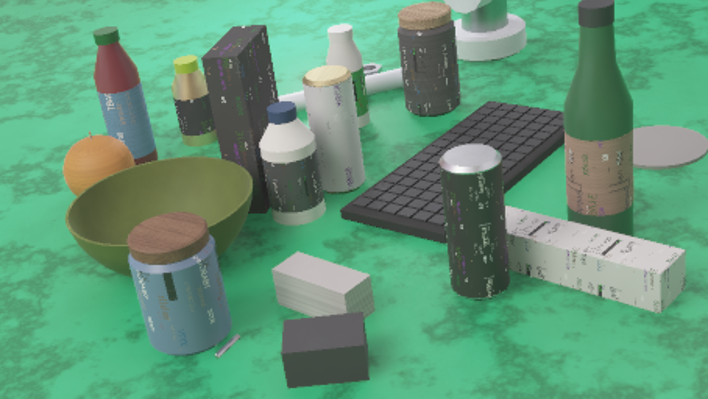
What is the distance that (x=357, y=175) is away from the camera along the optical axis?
1211 millimetres

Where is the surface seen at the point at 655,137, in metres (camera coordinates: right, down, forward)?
(0.329, -0.067, 1.231)

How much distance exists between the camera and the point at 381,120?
1383mm

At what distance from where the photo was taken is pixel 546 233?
3.297 ft

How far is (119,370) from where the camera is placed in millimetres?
963

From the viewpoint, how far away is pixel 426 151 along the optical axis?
4.084ft

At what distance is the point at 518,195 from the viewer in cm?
116.1

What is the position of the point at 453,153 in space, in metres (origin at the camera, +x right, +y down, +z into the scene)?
(0.085, -0.040, 0.959)

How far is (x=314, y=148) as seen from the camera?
1.15 m

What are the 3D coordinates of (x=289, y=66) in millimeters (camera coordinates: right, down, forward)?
(-95, -194, 1605)

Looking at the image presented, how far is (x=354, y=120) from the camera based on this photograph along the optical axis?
118.8cm

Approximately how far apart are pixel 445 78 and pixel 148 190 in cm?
39.4

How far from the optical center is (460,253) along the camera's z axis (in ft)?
3.19

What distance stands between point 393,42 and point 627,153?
68.4 centimetres
